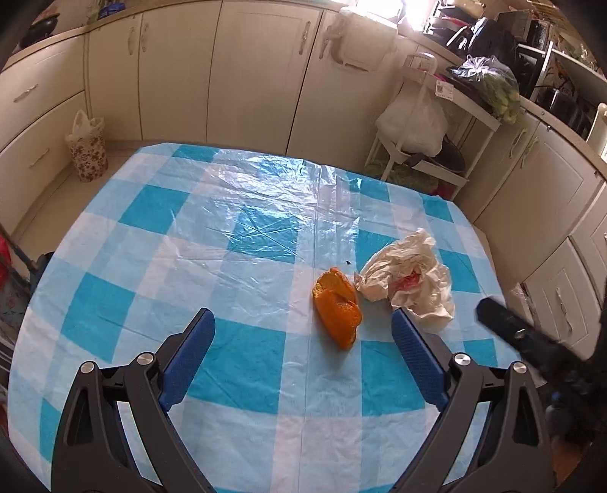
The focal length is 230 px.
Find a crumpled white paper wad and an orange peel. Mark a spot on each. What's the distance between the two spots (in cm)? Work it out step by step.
Crumpled white paper wad: at (410, 277), depth ≈ 16.9 cm
Orange peel: at (338, 307), depth ≈ 14.5 cm
Difference in the image plane ≈ 6.4 cm
Depth difference = 16.9 − 14.5 = 2.4 cm
Total distance = √(difference in the image plane² + depth difference²) = √(6.4² + 2.4²) = 6.8 cm
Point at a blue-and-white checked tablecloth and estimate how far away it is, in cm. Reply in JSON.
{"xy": [190, 266], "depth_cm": 15.8}
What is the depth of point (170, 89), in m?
0.702
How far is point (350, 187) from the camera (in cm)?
26.8
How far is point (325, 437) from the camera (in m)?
0.104
